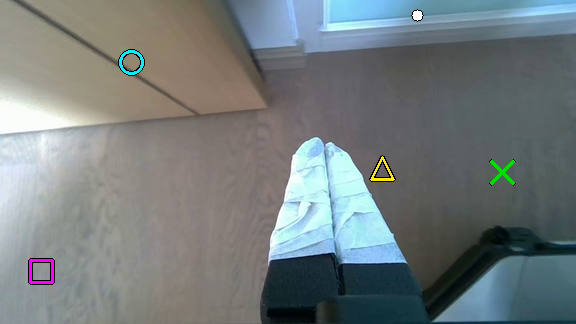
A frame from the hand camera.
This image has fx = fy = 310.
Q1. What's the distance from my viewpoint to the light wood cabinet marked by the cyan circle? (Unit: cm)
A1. Around 41.2 cm

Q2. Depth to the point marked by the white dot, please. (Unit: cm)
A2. Around 58.9 cm

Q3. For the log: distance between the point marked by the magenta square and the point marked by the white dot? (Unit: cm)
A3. Around 99.2 cm

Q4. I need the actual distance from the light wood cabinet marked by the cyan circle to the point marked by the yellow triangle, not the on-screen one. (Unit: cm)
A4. Around 50.6 cm

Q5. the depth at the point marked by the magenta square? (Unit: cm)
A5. Around 70.9 cm

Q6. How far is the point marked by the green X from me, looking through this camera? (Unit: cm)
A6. Around 63.5 cm

